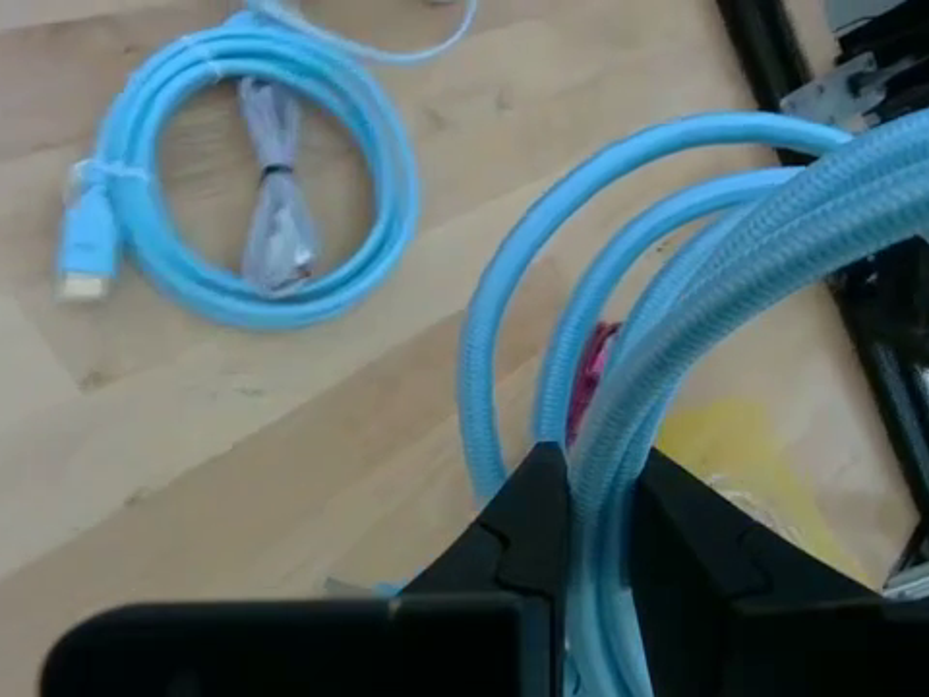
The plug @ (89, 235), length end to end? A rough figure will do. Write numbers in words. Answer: Four centimetres
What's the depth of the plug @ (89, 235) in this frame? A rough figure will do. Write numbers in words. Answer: Twenty-four centimetres
